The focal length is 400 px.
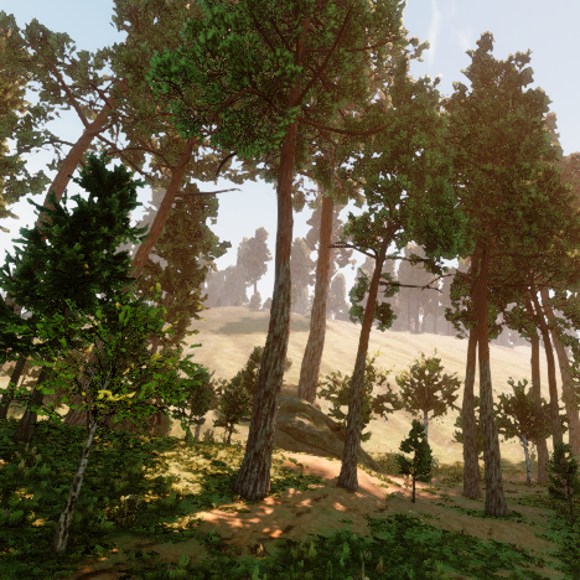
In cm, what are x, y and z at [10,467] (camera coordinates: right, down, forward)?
(-792, 508, 1208)

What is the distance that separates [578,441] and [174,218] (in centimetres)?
4381

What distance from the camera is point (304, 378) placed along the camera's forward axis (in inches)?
1319

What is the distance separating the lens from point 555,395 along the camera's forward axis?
25360 millimetres

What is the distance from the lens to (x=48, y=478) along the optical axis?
38.6 ft

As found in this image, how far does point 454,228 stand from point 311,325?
733 inches

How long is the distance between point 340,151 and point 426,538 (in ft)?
59.6

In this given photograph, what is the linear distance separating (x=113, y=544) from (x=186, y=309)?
94.0ft

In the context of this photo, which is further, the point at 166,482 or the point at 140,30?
the point at 140,30

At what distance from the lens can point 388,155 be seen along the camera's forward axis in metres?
20.8

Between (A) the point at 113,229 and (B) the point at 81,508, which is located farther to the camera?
(A) the point at 113,229

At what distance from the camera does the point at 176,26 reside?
33726mm

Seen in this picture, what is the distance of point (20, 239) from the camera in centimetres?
1622

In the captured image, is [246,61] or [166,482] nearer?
[166,482]

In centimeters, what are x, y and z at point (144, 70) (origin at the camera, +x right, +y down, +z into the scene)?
(-1178, -1801, 3332)

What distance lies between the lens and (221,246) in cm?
4063

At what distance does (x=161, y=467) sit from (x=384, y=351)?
5981 cm

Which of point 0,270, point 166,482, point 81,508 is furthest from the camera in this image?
point 0,270

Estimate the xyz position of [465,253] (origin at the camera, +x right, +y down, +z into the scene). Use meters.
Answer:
(9.54, -1.97, 20.75)

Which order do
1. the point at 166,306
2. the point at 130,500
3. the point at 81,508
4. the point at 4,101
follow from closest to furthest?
the point at 81,508
the point at 130,500
the point at 166,306
the point at 4,101

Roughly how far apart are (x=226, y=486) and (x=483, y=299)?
1806 cm

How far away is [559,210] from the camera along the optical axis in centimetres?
2273

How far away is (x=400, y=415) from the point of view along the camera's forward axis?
1810 inches
